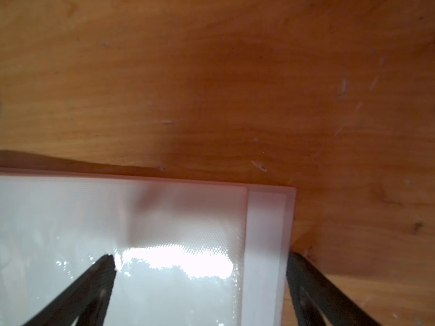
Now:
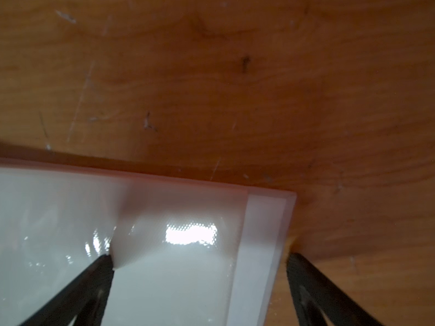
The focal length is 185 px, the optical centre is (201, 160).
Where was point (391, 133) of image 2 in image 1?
out of view
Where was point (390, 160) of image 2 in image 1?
out of view
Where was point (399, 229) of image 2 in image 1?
out of view
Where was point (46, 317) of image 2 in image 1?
on the gripper
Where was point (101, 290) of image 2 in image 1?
on the gripper
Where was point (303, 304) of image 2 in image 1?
on the gripper
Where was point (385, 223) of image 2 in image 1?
out of view
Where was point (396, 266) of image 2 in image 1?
out of view
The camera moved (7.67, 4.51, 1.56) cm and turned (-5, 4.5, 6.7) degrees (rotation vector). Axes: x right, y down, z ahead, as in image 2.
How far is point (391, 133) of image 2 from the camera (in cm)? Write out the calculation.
Same point in image 1: out of view, so can't triangulate
Depth by eye ≈ 7.8 cm
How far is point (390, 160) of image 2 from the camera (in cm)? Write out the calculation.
Same point in image 1: out of view, so can't triangulate
Depth by eye ≈ 8.1 cm
